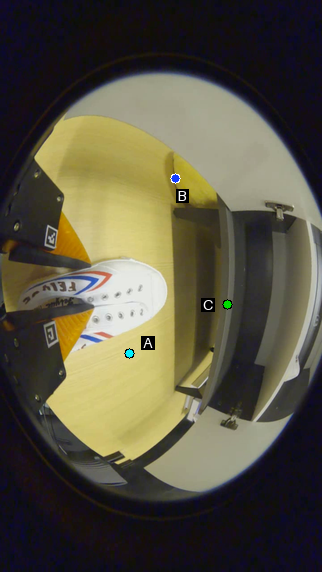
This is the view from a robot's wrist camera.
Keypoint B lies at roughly 239 millimeters from the camera.
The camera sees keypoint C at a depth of 201 millimeters.
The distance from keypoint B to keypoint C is 272 millimeters.
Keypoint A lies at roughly 215 millimeters from the camera.
